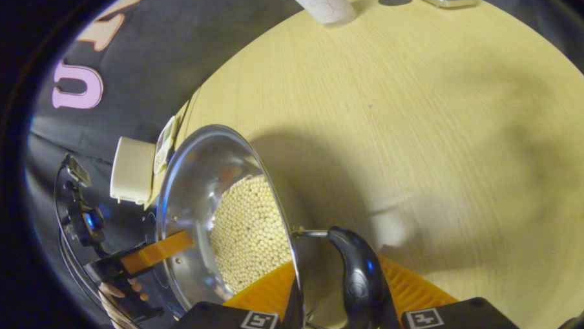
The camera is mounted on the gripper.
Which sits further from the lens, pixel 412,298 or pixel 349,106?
pixel 349,106
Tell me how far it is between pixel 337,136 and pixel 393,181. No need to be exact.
approximately 7cm
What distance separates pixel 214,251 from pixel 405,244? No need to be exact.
approximately 26cm
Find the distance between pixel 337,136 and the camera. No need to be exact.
approximately 19cm
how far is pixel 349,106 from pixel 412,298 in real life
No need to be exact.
approximately 18cm
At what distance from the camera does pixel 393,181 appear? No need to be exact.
approximately 14cm
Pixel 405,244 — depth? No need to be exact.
approximately 13cm
